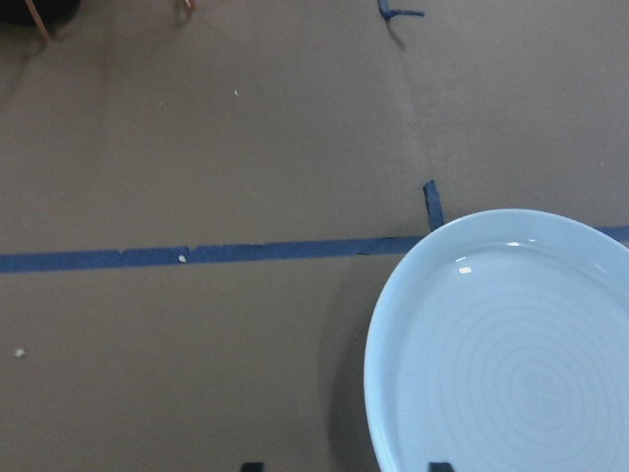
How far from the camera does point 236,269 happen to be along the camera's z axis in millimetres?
225

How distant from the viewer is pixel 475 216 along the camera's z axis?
0.753ft

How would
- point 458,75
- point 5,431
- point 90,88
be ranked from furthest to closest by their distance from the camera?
1. point 458,75
2. point 90,88
3. point 5,431

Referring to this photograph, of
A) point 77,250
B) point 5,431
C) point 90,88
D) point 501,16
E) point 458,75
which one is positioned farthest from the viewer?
point 501,16

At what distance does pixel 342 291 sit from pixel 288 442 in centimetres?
7.4

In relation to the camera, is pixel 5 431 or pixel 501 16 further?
pixel 501 16

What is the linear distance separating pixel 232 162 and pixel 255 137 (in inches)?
0.86

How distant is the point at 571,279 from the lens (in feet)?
0.79

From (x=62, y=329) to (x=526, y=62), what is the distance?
1.094 ft

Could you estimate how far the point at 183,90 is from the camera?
266 millimetres

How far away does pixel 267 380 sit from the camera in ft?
0.68

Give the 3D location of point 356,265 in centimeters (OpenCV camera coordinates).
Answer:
(2.1, 1.4, 23.7)

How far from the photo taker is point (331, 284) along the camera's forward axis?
0.755 ft

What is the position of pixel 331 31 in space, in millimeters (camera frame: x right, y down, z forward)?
(11, -139, 306)

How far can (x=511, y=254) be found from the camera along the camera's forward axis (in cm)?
24.0

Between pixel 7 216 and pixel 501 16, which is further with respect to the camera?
pixel 501 16

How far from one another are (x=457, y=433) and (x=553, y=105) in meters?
0.23

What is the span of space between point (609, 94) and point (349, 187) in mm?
217

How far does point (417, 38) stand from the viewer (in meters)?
0.32

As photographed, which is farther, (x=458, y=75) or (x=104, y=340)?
(x=458, y=75)

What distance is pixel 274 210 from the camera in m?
0.24

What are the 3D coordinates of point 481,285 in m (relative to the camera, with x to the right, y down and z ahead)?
(0.084, 0.024, 0.232)

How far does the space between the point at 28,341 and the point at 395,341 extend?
0.16 meters
